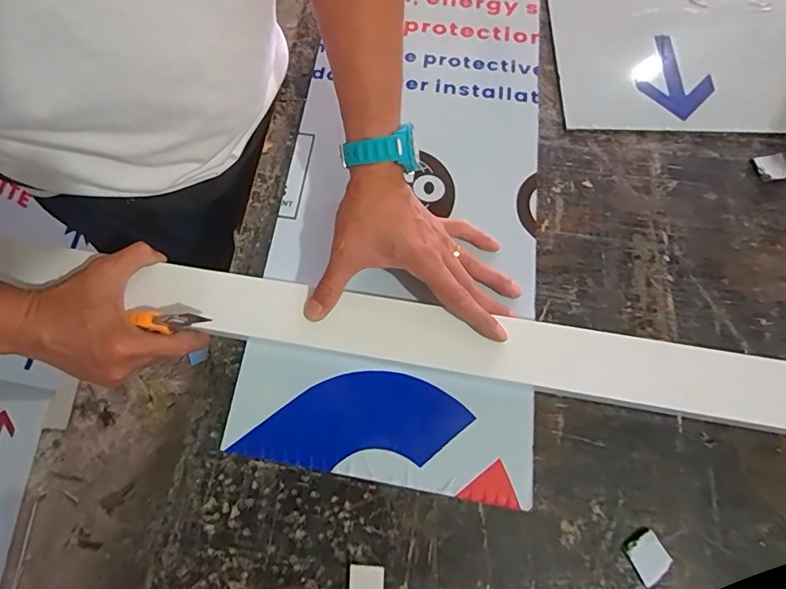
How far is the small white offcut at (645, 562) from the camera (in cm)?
35.1
